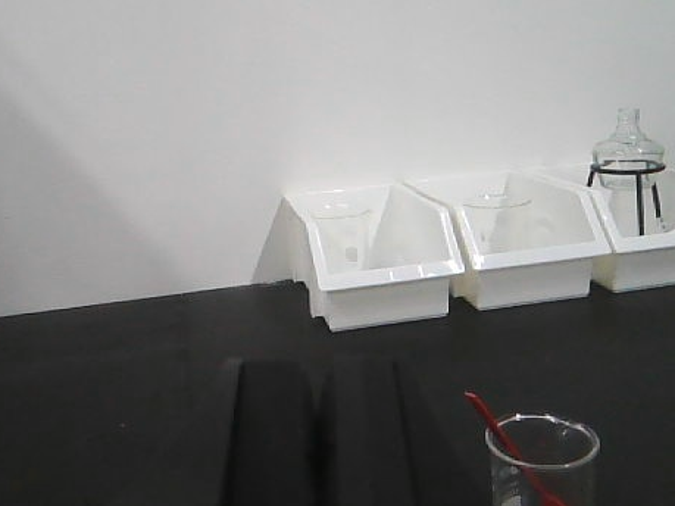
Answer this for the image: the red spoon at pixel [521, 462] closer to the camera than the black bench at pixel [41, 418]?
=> Yes.
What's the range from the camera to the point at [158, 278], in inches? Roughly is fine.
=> 36in.
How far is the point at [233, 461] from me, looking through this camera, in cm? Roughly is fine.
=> 9cm.
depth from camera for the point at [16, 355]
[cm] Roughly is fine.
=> 75cm.
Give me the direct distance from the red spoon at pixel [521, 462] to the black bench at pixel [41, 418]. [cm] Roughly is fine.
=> 41cm.
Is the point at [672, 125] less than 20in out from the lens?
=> No.
